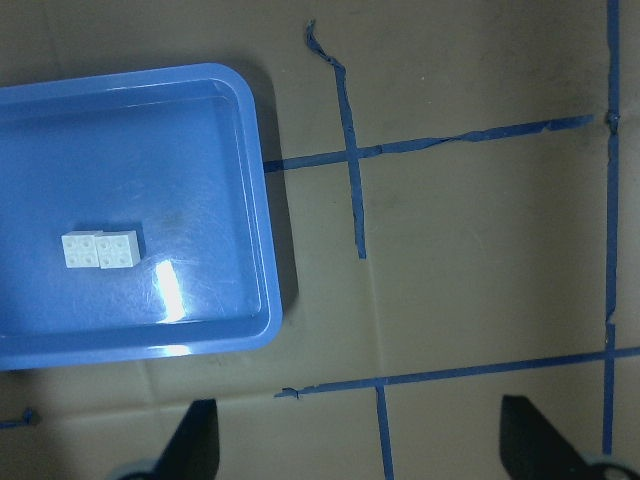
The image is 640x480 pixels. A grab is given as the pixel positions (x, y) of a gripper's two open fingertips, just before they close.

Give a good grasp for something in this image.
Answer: [[101, 219], [108, 272]]

